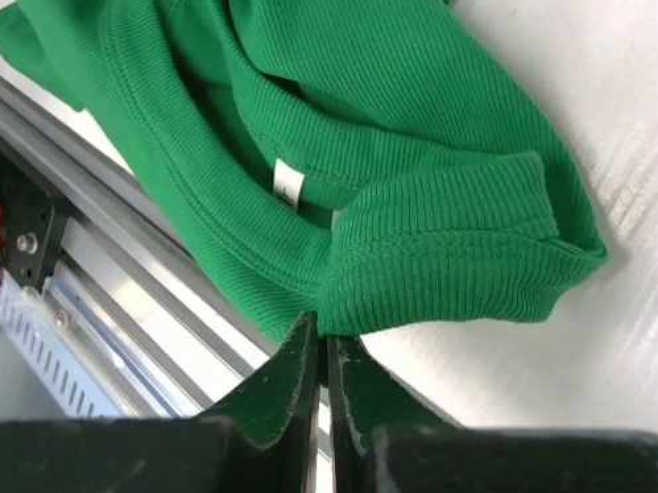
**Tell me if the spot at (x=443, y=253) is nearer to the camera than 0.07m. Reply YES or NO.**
NO

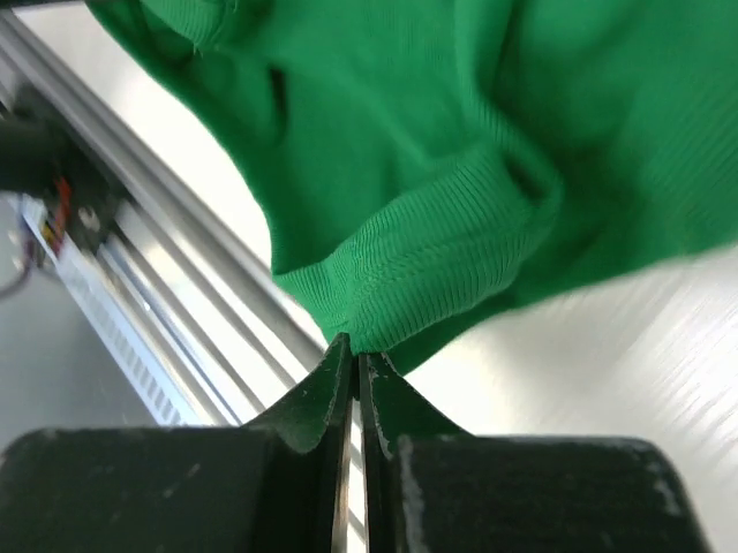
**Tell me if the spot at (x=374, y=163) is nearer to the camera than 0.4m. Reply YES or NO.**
YES

